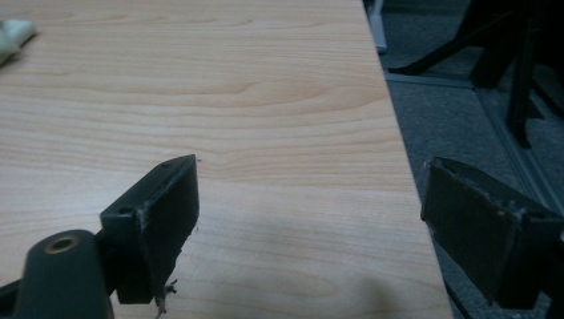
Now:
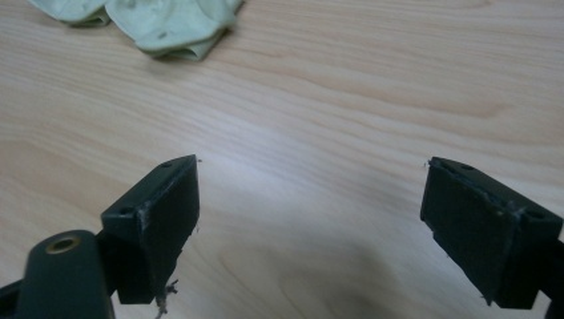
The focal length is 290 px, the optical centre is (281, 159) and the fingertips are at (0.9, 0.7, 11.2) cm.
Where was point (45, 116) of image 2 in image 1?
out of view
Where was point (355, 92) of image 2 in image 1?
[135, 91]
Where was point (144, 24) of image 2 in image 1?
out of view
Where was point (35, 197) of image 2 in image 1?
out of view
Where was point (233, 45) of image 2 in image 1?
[18, 70]
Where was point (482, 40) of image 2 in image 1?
[242, 44]
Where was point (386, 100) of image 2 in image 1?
[161, 93]
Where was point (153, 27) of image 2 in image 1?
out of view
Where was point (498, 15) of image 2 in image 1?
[257, 28]
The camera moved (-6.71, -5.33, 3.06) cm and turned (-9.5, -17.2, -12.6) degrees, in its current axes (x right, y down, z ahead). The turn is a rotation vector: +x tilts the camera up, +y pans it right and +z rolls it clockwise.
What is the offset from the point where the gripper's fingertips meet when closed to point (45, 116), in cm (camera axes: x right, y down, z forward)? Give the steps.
In image 1: out of view, so can't triangulate
Depth ≈ 18.8 cm
Right of the camera = (x - centre x) × depth / focal length = (45 - 281) × 18.8 / 290 = -15.3 cm
Down from the camera = (y - centre y) × depth / focal length = (116 - 159) × 18.8 / 290 = -2.8 cm
From the fingertips = (right, down, depth) - fingertips = (-15.3, -2.8, 18.8) - (0.9, 0.7, 11.2) = (-16.2, -3.5, 7.6) cm
Would closing now pinch that exact spot? no
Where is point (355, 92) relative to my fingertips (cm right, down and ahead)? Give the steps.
In image 1: (135, 91)
Lens distortion: small
Corrected for the turn = (135, 91) rotated by (9.5, 17.2, 12.6) degrees = (249, 26)
Shift in x = 249 - 355 = -106 px
Pixels from centre = 249 - 281 = -32 px
Depth = (focal length × move right - pixels from centre × move ahead) / shift = (290 × (-6.71) - (-32) × 3.06) / (-106) = (-1945.9 - (-97.92)) / (-106) = -1847.98 / (-106) = 17.4 cm
Right of the camera = (x - centre x) × depth / focal length = (355 - 281) × 17.4 / 290 = 4.4 cm
Down from the camera = (y - centre y) × depth / focal length = (92 - 159) × 17.4 / 290 = -4.0 cm
From the fingertips = (right, down, depth) - fingertips = (4.4, -4.0, 17.4) - (0.9, 0.7, 11.2) = (3.5, -4.7, 6.2) cm
Would closing now pinch that exact spot? no
